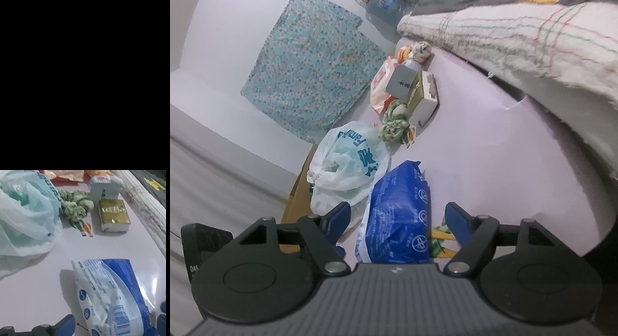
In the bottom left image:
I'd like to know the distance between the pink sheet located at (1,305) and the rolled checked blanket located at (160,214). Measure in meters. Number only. 0.376
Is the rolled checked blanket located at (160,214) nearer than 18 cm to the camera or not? nope
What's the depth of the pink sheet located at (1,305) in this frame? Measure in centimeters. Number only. 19.5
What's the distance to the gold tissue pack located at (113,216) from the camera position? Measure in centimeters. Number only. 31.6
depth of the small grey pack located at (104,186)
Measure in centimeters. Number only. 33.0
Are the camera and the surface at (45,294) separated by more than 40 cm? nope
